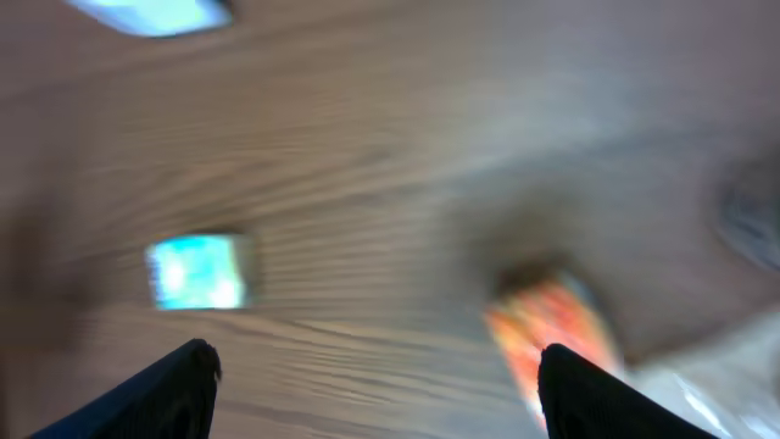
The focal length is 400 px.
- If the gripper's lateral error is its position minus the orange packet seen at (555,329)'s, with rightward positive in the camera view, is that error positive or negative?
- negative
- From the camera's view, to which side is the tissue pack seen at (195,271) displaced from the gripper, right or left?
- left
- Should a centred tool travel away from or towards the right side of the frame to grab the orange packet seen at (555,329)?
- towards
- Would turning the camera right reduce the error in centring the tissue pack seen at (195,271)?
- no
